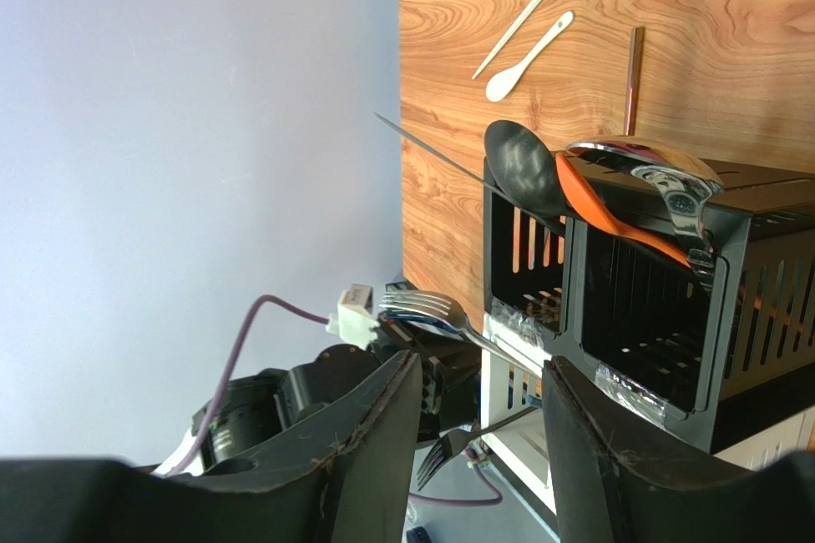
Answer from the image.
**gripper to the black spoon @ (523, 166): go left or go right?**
Right

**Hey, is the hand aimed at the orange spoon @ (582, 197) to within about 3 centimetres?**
No

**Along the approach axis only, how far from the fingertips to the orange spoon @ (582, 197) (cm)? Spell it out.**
Nine centimetres

